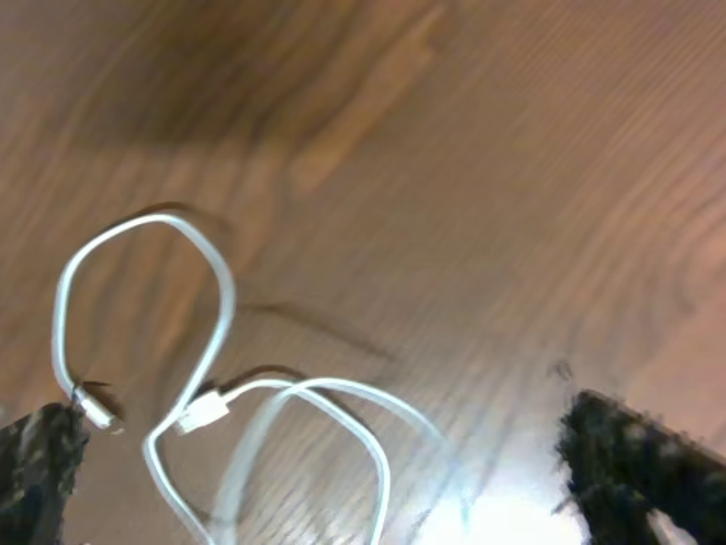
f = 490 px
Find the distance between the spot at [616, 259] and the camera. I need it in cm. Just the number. 26.1
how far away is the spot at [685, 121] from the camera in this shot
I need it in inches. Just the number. 10.4
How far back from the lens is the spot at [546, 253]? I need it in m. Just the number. 0.258
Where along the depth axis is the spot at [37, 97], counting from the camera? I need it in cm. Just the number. 23.7
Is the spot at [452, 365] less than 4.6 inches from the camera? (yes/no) no
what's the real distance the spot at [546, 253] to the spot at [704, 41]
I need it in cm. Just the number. 13.2
